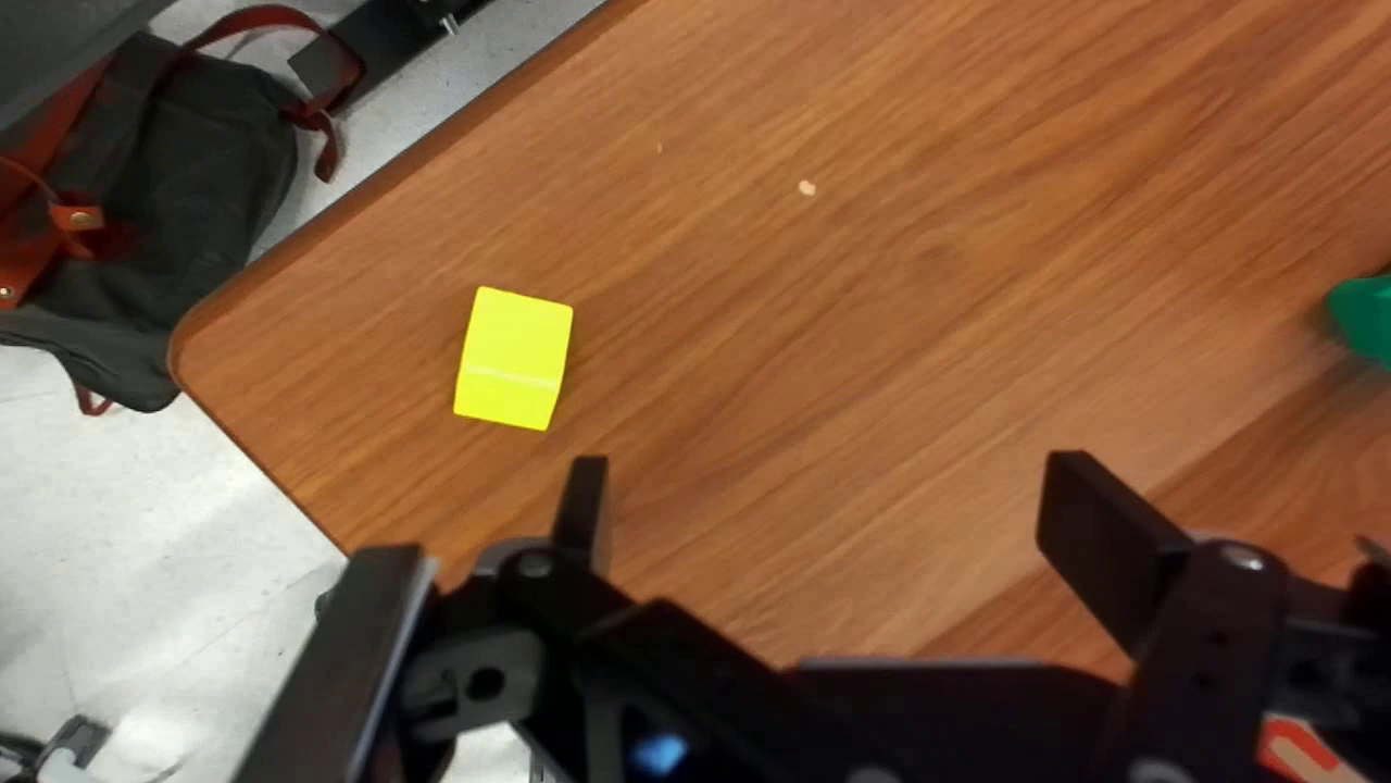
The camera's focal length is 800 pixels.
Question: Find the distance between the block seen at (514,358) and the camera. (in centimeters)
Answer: 24.2cm.

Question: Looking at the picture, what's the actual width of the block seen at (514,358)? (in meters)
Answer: 0.031m.

